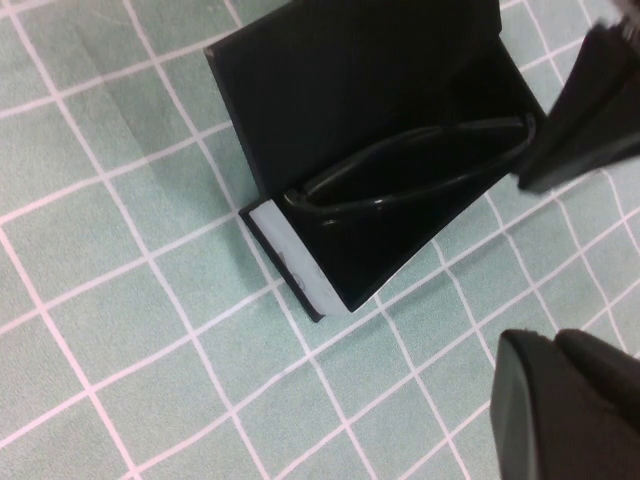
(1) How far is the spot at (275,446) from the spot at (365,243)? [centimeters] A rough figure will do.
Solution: 10 cm.
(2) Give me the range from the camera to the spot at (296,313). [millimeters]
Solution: 289 mm.
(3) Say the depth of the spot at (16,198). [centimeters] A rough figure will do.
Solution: 25 cm.
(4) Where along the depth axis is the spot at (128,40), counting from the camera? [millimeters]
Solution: 273 mm.
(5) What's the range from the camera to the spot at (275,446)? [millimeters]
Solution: 277 mm.
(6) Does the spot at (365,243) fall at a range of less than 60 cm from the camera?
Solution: Yes.
